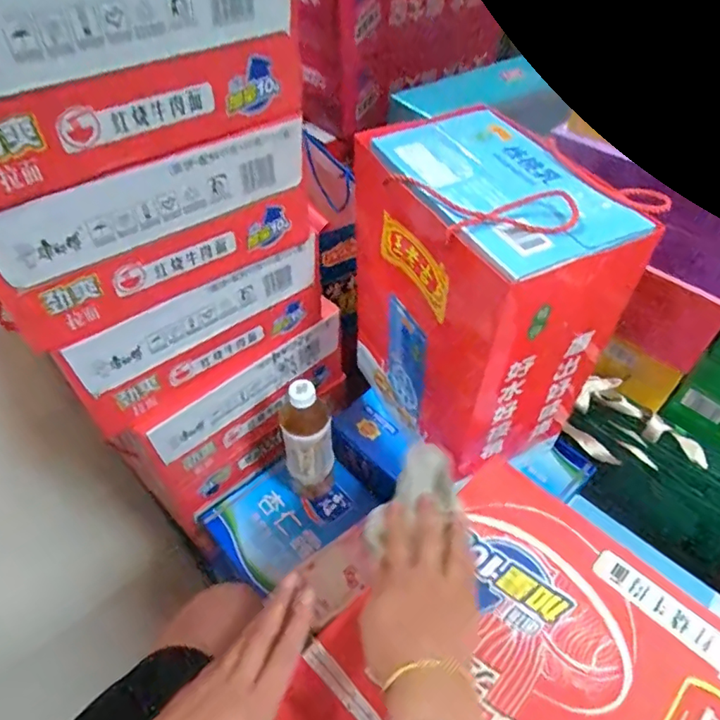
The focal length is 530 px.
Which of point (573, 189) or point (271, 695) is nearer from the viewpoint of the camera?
point (271, 695)

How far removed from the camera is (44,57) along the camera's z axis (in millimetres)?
354

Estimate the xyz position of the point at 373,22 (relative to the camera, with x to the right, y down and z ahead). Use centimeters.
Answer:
(2.1, -54.6, 85.4)

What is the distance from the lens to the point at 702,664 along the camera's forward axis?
408 millimetres

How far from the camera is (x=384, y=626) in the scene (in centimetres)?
38.5

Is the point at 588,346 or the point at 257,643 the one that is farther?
the point at 588,346

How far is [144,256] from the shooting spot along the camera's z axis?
48.5cm

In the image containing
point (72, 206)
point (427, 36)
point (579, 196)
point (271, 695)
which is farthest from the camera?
point (427, 36)

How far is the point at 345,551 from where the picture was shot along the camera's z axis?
683 millimetres

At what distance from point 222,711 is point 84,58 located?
1.499 ft

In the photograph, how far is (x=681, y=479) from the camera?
68.7cm

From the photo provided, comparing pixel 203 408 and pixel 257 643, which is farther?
pixel 203 408

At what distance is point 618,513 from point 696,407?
0.174m

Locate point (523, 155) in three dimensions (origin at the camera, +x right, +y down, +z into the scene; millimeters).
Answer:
(163, -205, 528)

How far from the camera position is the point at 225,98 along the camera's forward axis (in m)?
0.449

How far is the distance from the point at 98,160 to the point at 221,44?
0.443 feet

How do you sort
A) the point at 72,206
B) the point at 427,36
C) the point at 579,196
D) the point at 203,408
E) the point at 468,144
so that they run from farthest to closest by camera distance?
the point at 427,36 > the point at 203,408 > the point at 468,144 > the point at 579,196 > the point at 72,206

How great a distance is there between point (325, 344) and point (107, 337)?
11.98 inches

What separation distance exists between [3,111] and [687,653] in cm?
63.2

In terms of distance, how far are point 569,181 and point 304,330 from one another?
1.186ft

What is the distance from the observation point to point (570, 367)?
0.561 m

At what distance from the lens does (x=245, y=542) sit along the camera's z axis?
72.4 cm

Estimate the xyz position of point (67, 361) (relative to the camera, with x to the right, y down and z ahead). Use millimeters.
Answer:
(-281, 1, 507)
